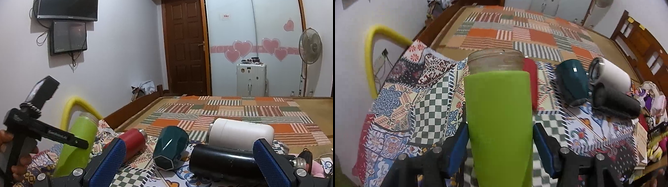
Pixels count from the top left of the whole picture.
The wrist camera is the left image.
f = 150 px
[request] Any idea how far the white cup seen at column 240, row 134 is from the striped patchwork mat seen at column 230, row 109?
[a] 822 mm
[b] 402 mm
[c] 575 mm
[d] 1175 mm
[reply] a
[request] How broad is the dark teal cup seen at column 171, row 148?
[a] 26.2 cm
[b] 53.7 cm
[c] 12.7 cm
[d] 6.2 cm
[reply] d
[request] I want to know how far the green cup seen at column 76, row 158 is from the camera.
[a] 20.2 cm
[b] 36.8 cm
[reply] a
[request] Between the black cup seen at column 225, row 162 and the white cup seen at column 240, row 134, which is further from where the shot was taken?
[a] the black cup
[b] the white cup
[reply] b
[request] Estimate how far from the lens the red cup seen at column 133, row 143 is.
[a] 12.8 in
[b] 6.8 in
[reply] a
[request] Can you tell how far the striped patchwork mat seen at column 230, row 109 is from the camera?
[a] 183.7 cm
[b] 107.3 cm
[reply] b
